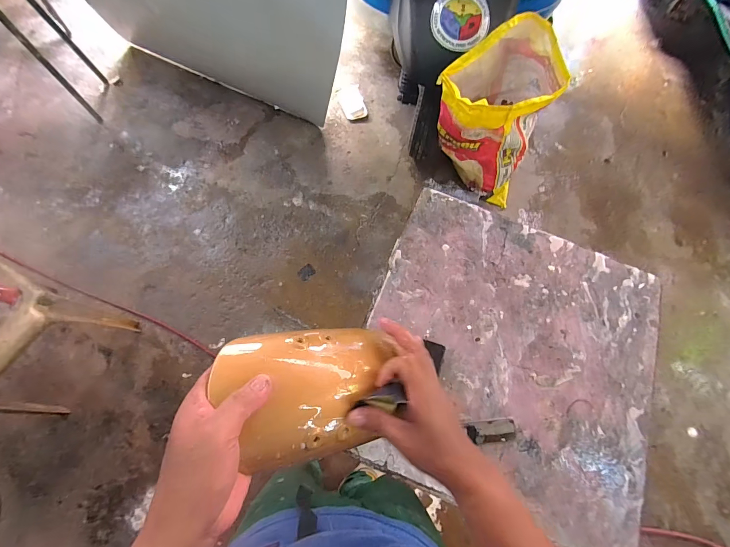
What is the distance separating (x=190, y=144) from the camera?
1613 millimetres

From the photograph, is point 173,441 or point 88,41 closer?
point 173,441

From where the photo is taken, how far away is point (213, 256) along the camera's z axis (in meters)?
1.446

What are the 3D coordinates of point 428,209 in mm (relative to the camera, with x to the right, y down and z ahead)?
(153, -151, 793)

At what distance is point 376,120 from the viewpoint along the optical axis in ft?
5.622

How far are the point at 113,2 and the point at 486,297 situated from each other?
2153mm

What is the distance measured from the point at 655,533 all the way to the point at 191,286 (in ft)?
6.510

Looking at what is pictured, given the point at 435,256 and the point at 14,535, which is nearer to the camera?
the point at 435,256

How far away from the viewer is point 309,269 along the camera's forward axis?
145.4cm

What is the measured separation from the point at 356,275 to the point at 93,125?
1.407m

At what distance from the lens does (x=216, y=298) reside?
53.81 inches

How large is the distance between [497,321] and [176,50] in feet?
6.567

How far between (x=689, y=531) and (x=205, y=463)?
6.114 ft

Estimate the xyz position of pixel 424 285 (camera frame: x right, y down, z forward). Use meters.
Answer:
(0.131, 0.026, 0.725)

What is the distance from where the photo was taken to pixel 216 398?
11.27 inches

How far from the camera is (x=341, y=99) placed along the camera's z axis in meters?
1.735

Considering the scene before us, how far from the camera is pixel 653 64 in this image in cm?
184.4

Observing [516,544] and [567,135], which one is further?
[567,135]

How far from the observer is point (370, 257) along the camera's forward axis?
4.844 feet

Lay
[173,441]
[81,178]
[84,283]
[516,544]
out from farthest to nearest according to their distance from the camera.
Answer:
1. [81,178]
2. [84,283]
3. [516,544]
4. [173,441]

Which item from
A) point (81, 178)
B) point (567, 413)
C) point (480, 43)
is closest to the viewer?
point (567, 413)

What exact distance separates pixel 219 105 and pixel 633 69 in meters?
2.274

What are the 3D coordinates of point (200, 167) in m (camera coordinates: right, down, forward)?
(-0.757, -0.489, 1.577)
